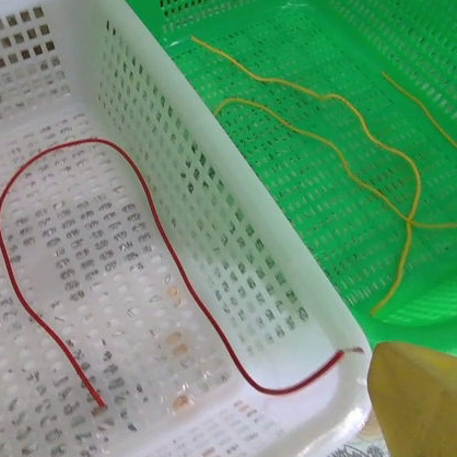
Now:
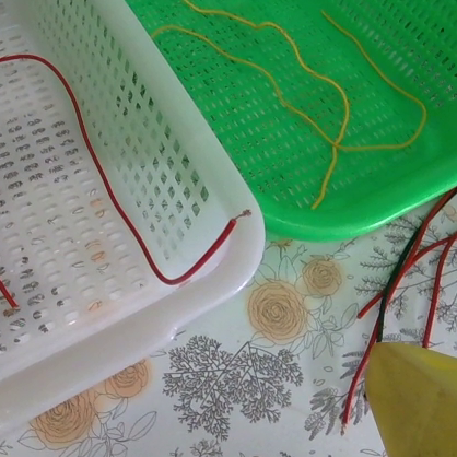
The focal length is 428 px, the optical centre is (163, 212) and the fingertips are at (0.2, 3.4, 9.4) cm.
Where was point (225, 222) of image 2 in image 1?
[330, 350]
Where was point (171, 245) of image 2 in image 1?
[257, 346]
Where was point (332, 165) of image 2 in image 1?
[408, 244]
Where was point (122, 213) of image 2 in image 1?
[199, 301]
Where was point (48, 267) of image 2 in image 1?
[131, 361]
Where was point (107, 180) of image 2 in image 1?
[181, 266]
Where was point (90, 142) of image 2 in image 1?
[161, 225]
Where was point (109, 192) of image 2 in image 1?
[184, 278]
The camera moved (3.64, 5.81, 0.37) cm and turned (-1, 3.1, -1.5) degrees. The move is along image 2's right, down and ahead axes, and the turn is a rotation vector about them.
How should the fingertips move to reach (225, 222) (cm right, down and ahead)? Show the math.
Same point in image 1: (330, 350)
Lens distortion: small
Corrected for the turn = (330, 350) rotated by (1, -3.1, 1.5) degrees = (300, 343)
Parallax in y = 343 - 222 = 121 px
Pixels from centre = 343 - 212 = 131 px
Depth = (focal length * move down - pixels from centre * move ahead) / parallax = (428 * 5.81 - 131 * 0.37) / 121 = (2486.68 - 48.47) / 121 = 2438.21 / 121 = 20.2 cm
Right of the camera = (x - centre x) * depth / focal length = (225 - 163) * 20.2 / 428 = 2.9 cm
Down from the camera = (y - centre y) * depth / focal length = (222 - 212) * 20.2 / 428 = 0.5 cm
From the fingertips = (right, down, depth) - fingertips = (2.9, 0.5, 20.2) - (0.2, 3.4, 9.4) = (2.7, -2.9, 10.8) cm
Between the fingers? no
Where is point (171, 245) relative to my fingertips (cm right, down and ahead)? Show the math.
Same point in image 1: (257, 346)
Lens distortion: small
Corrected for the turn = (257, 346) rotated by (1, -3.1, 1.5) degrees = (229, 339)
Parallax in y = 339 - 245 = 94 px
Pixels from centre = 339 - 212 = 127 px
Depth = (focal length * move down - pixels from centre * move ahead) / parallax = (428 * 5.81 - 127 * 0.37) / 94 = (2486.68 - 46.99) / 94 = 2439.69 / 94 = 26.0 cm
Right of the camera = (x - centre x) * depth / focal length = (171 - 163) * 26.0 / 428 = 0.5 cm
Down from the camera = (y - centre y) * depth / focal length = (245 - 212) * 26.0 / 428 = 2.0 cm
From the fingertips = (right, down, depth) - fingertips = (0.5, 2.0, 26.0) - (0.2, 3.4, 9.4) = (0.3, -1.4, 16.6) cm
Between the fingers? no
